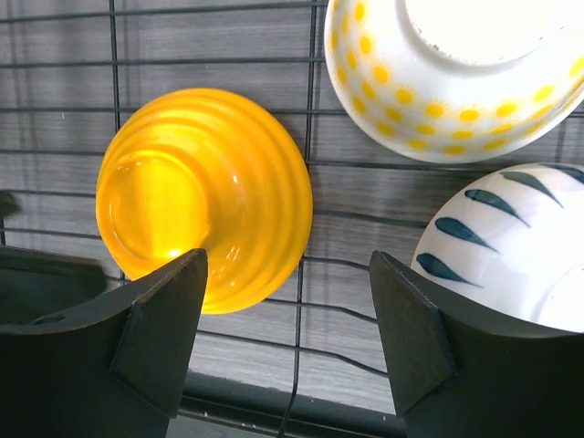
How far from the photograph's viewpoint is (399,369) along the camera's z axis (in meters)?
0.111

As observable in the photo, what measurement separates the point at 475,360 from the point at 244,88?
19.1 cm

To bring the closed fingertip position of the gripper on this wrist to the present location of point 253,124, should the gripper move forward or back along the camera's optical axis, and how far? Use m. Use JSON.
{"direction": "forward", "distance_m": 0.024}

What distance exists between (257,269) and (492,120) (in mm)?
118

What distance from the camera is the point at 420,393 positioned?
0.093 meters

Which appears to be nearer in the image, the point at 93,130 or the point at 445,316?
the point at 445,316

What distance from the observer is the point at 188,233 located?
154mm

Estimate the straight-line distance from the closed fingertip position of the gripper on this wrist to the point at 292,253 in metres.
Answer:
0.038

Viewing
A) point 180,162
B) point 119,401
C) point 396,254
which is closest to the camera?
point 119,401

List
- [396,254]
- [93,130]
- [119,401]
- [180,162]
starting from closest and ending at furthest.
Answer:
1. [119,401]
2. [180,162]
3. [396,254]
4. [93,130]

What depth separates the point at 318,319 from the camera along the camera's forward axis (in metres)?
0.225

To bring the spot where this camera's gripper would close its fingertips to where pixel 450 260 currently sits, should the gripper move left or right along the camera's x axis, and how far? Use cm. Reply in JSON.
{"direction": "right", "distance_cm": 6.2}

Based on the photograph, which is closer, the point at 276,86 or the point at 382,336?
the point at 382,336

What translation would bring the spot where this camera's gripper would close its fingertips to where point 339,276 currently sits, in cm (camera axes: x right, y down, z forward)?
(3.1, 1.7, 6.7)

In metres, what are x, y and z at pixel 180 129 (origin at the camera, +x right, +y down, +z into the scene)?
(-0.052, -0.041, 0.163)

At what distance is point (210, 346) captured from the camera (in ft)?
0.811

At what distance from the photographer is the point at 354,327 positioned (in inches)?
8.65

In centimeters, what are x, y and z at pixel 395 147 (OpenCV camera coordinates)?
(4.9, -3.4, 17.3)

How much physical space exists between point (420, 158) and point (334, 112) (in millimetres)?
57

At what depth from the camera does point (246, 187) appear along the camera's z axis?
0.163 meters

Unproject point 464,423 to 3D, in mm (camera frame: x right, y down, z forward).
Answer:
(36, 43, 74)

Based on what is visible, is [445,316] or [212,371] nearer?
[445,316]

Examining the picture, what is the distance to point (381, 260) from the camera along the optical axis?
134 millimetres

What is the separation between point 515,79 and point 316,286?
14.9 centimetres

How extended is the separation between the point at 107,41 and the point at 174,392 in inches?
8.74

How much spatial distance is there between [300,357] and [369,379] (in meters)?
0.045

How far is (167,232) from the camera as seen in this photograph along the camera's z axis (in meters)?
0.156
